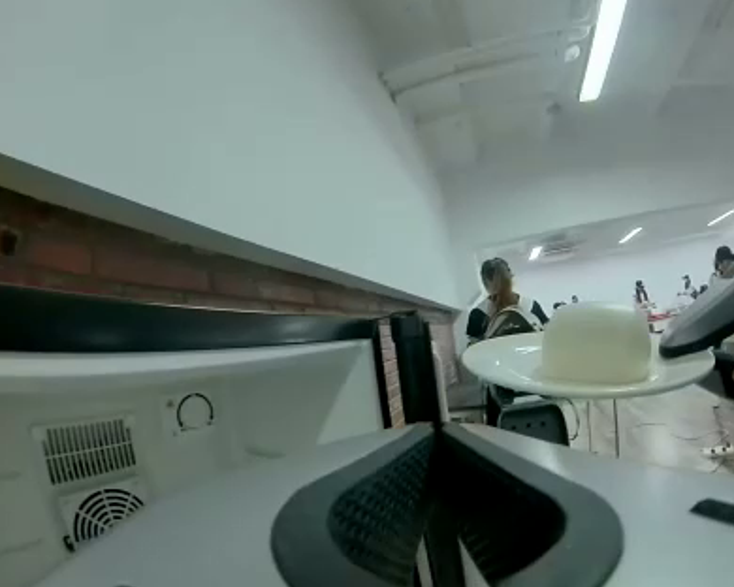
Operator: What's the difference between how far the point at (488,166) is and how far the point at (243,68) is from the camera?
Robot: 2.363m
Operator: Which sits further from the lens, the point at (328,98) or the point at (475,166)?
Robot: the point at (475,166)
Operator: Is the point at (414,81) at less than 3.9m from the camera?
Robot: yep
